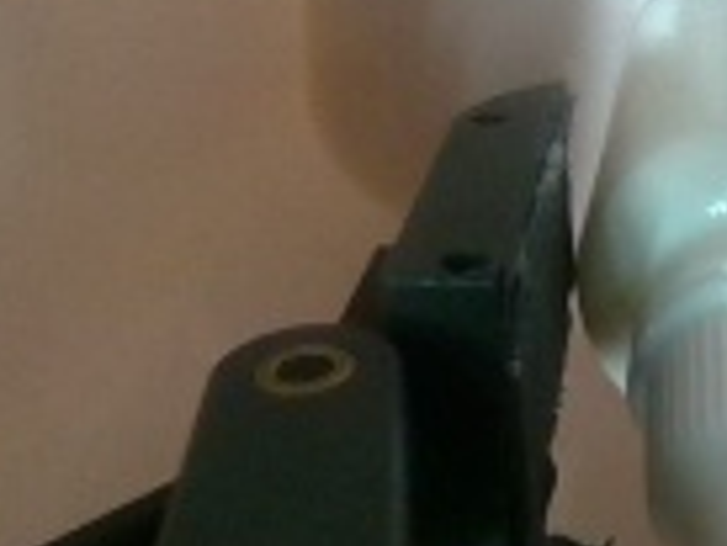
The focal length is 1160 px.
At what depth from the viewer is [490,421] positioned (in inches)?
3.03

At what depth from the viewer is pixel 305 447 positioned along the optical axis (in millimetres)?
67

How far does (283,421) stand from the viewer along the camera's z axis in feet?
0.23

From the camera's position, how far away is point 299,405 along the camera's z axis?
0.07 metres

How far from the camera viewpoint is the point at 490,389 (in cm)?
7.6

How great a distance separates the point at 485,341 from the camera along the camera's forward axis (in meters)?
0.07
